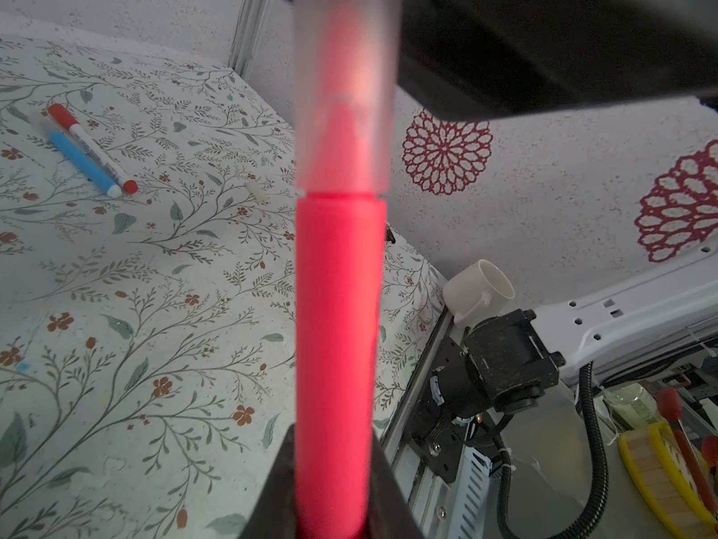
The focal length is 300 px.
1. Determine whether the spot at 237,262 or the spot at 456,218 is closer to the camera.
the spot at 237,262
2. Report the depth value at the blue pen @ 82,163. I need it in inches. A rough figure will do.
~12 in
3. Check whether the distance from the camera to the spot at 629,232 is below 40 in. Yes or no?
yes
4. How far into the scene is the spot at 524,379, counting from the camera? I need it in inches. A rough figure will do.
~13 in
5. Say the depth of the spot at 377,413. I need it in inches. A rough figure will do.
~14 in
6. Between the spot at 611,468 and the spot at 339,465, which is nearer the lens?
the spot at 339,465
